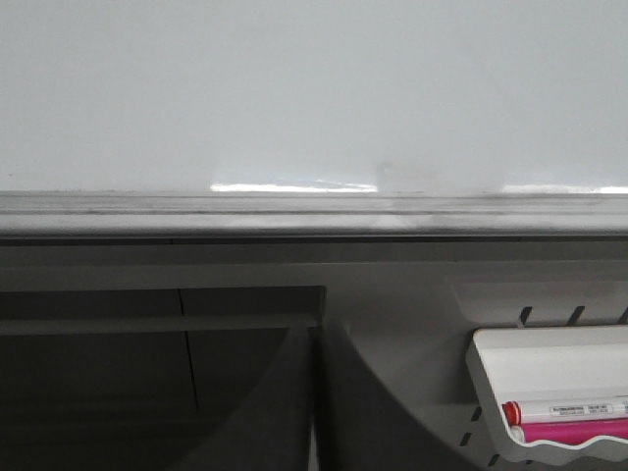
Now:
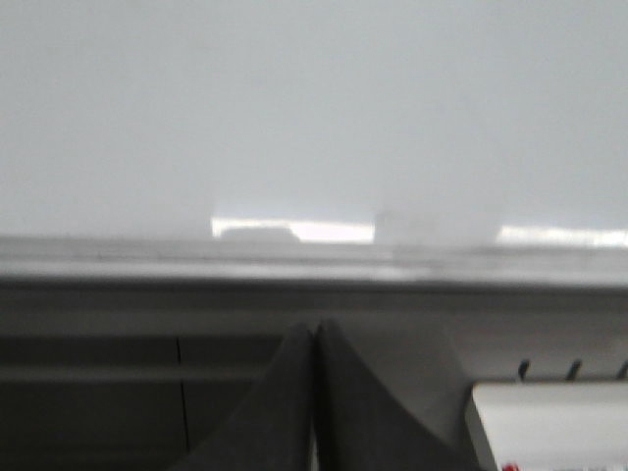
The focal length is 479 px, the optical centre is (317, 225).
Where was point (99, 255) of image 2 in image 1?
[90, 209]
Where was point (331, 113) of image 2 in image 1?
[327, 53]
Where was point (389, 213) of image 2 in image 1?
[389, 160]
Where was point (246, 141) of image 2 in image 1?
[238, 86]
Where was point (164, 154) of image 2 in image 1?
[151, 101]
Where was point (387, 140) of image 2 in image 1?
[386, 82]
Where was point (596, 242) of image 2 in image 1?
[602, 190]
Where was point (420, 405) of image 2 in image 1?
[421, 351]
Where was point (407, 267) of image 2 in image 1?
[408, 216]
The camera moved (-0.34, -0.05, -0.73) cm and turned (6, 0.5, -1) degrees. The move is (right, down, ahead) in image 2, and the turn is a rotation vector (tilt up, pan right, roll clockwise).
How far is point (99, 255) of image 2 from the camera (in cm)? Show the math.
In image 1: (90, 209)
Lens distortion: small
With the camera's turn undone = (90, 209) rotated by (-6, -0.5, 1) degrees = (84, 255)
Shift in x = 84 − 99 = -15 px
Pixels from centre = 84 − 317 = -233 px
Depth = (focal length × move right − pixels from centre × move ahead) / shift = (479 × (-0.34) − (-233) × (-0.73)) / (-15) = (-162.86 − 170.09) / (-15) = -332.95 / (-15) = 22.2 cm
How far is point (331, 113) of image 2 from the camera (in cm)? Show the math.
In image 1: (327, 53)
Lens distortion: small
With the camera's turn undone = (327, 53) rotated by (-6, -0.5, 1) degrees = (325, 108)
Shift in x = 325 − 331 = -6 px, too small to triangulate
Depth by eye ≈ 24.3 cm
